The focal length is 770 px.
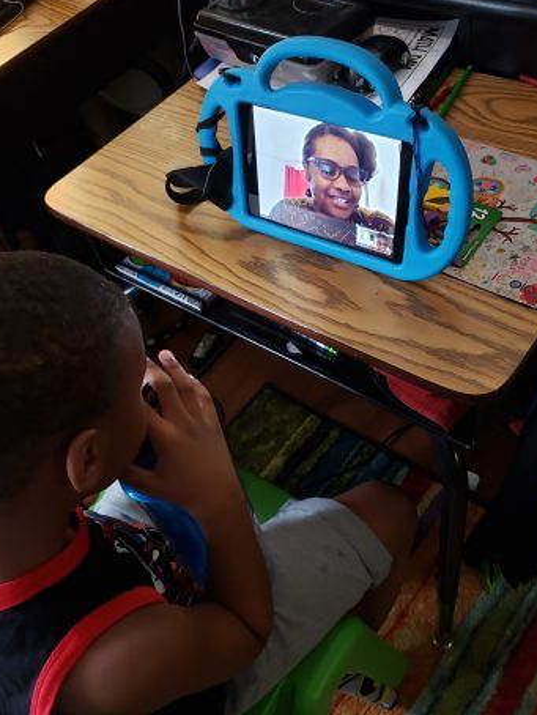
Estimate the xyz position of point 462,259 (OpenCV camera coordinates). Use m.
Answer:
(0.22, -0.11, 0.87)

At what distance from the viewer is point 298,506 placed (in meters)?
1.02

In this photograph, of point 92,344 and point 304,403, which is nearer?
point 92,344

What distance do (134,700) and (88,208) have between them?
61 centimetres

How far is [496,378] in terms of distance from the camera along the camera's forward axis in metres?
0.76

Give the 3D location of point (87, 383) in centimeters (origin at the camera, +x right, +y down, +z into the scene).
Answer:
(-14, 2, 60)

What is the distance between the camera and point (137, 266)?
116cm

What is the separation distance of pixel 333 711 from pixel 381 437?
541mm

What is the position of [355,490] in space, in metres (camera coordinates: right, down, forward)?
(0.12, 0.19, 1.11)

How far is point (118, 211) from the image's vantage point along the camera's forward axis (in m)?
0.99

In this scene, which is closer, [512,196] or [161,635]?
[161,635]

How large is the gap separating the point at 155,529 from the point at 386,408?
31cm

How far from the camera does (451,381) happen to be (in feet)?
2.51

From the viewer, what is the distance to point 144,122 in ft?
3.65

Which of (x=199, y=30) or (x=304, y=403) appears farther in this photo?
(x=304, y=403)

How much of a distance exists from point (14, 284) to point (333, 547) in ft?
1.80

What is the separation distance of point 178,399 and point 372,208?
0.94 feet

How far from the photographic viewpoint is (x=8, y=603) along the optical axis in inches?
24.9

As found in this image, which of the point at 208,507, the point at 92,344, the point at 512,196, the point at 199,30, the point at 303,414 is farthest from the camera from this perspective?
the point at 303,414

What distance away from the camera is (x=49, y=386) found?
574 millimetres

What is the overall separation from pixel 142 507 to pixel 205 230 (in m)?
0.35

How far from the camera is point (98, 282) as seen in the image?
65 cm

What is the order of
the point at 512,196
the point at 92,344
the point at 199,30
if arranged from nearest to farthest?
the point at 92,344 < the point at 512,196 < the point at 199,30
